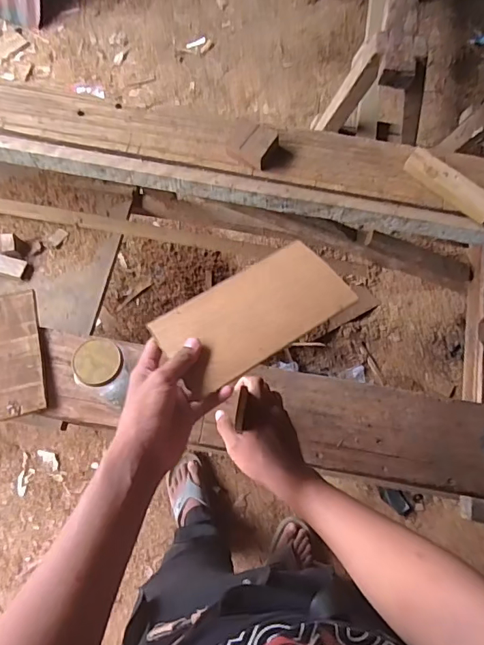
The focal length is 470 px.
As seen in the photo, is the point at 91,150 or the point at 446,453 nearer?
the point at 446,453

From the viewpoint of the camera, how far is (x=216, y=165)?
886 millimetres

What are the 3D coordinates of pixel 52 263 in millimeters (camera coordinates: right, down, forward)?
(-444, -138, 1098)

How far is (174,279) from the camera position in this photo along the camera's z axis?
5.026 ft

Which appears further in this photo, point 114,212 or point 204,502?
point 204,502

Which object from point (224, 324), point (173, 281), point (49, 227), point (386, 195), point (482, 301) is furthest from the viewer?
point (173, 281)

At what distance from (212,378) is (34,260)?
31.02 inches

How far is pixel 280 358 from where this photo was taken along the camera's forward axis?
1.432 meters

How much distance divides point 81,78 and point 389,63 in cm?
119.1

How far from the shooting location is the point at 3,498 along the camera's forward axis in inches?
52.53

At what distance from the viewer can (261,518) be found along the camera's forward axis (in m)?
1.340

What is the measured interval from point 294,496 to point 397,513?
3.052ft

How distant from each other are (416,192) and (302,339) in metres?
0.645

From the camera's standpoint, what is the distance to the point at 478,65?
162.1cm

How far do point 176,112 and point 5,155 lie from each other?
34.8cm

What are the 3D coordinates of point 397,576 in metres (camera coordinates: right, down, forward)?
(0.136, 0.221, 0.409)

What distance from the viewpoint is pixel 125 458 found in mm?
423

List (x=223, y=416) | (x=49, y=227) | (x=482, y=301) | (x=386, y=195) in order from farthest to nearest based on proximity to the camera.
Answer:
(x=49, y=227) > (x=482, y=301) > (x=386, y=195) > (x=223, y=416)

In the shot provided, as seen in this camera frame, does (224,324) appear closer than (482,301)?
Yes

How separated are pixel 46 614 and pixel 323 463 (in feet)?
1.513

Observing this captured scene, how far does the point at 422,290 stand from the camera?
1.496 m

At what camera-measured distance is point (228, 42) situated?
5.621 feet

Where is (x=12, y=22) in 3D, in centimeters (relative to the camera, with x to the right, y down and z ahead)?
(-86.1, -112.4, 176.0)
